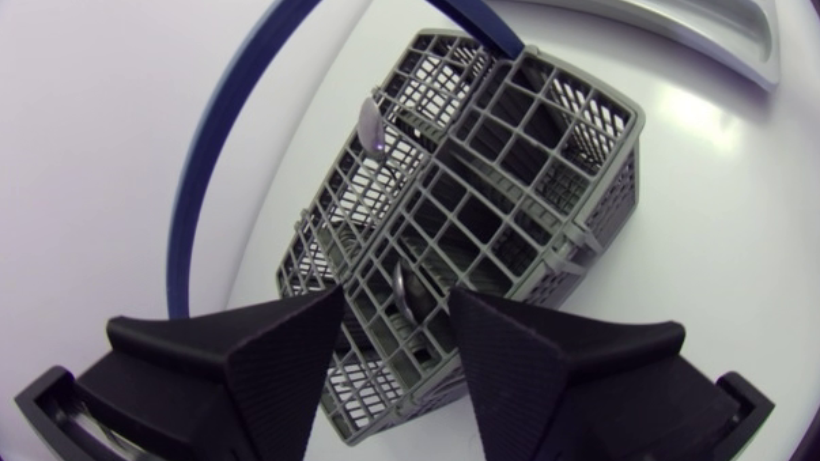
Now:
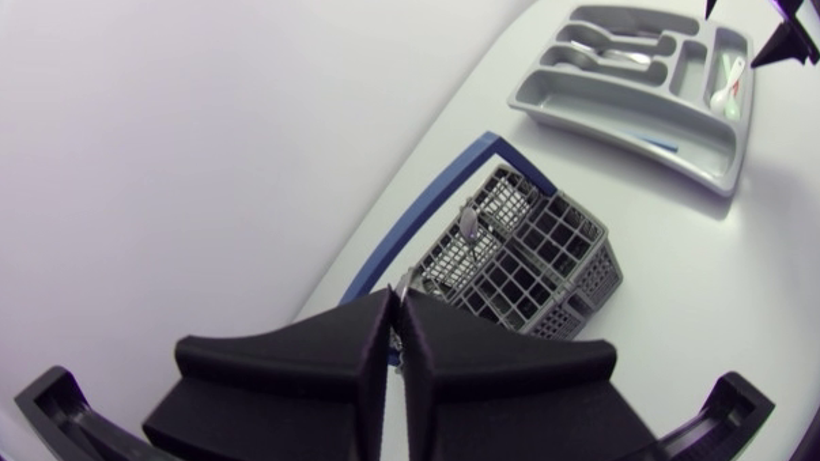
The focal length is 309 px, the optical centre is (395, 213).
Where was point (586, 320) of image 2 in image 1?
[588, 269]
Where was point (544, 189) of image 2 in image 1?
[502, 46]
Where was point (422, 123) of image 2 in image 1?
[343, 29]
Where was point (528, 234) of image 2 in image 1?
[477, 131]
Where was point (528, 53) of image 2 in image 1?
out of view
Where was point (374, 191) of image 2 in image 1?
[296, 117]
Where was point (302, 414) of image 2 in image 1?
on the gripper
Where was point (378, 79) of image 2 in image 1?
out of view
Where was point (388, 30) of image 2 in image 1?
out of view
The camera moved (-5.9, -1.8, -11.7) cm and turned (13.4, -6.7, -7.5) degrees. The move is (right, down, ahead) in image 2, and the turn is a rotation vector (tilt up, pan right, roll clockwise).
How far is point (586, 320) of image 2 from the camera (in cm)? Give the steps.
Same point in image 1: (588, 269)
Lens distortion: too large to triangulate
Depth by eye ≈ 26.2 cm
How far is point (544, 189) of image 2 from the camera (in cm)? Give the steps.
Same point in image 1: (502, 46)
Lens distortion: too large to triangulate
Depth by eye ≈ 23.6 cm
